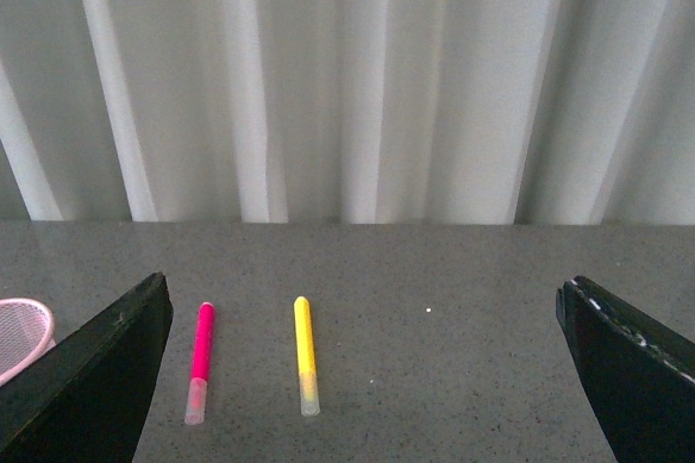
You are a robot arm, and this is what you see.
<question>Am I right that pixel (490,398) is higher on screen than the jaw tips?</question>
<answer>no</answer>
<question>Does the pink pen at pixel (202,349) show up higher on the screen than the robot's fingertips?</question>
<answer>no</answer>
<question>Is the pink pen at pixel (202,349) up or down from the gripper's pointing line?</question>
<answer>down</answer>
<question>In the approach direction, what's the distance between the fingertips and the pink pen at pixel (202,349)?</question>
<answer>22.8 cm</answer>
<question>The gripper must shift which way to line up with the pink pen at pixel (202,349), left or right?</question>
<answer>left</answer>
